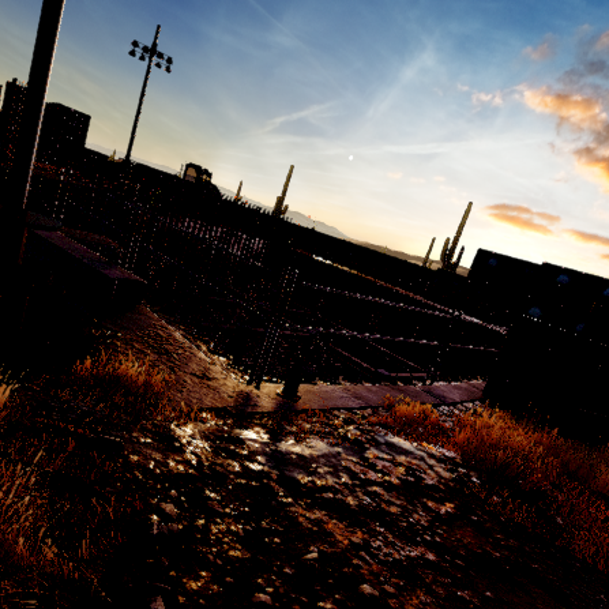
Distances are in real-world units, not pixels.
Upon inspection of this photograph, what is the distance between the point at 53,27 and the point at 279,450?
9286 mm

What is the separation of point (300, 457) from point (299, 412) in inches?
40.3

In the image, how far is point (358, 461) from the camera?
397 centimetres

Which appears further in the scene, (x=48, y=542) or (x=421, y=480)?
(x=421, y=480)

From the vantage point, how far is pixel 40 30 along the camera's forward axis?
8.54 m

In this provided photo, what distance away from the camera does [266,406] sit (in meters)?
4.47

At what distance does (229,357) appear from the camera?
5661 millimetres

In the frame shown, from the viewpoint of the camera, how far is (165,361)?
4.78 m

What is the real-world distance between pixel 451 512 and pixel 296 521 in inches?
59.9

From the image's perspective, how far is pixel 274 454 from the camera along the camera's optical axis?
3.55m

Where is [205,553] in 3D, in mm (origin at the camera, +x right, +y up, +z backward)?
(-542, -1375, -2332)

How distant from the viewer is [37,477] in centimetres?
219

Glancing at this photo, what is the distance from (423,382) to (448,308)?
989 inches

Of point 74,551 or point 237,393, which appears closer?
point 74,551

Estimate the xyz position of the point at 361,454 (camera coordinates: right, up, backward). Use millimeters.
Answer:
(559, -1465, -4138)

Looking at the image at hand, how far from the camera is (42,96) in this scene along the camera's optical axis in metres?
8.82

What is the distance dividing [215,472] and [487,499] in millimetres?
2602

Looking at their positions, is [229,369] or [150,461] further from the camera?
[229,369]

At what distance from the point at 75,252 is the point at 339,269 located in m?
29.9

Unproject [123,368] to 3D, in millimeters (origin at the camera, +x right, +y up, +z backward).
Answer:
(-1649, -601, -3988)

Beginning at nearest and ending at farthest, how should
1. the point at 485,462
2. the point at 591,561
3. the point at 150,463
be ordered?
the point at 150,463, the point at 591,561, the point at 485,462

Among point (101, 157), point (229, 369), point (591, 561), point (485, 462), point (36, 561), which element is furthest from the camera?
point (101, 157)

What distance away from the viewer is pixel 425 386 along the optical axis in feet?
24.4
